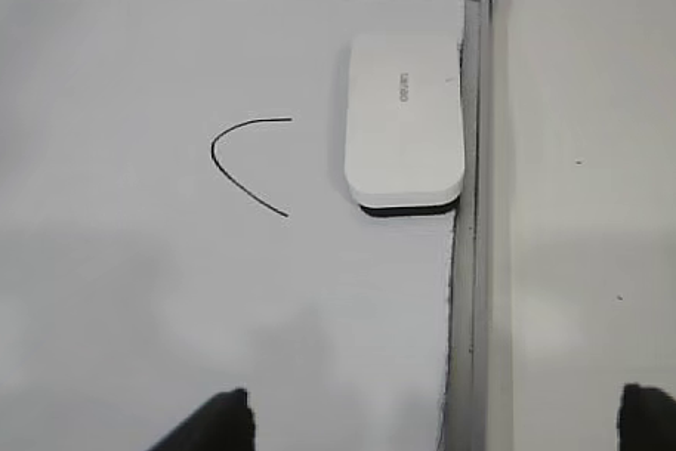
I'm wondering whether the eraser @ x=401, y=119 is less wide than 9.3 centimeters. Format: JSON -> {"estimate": true}
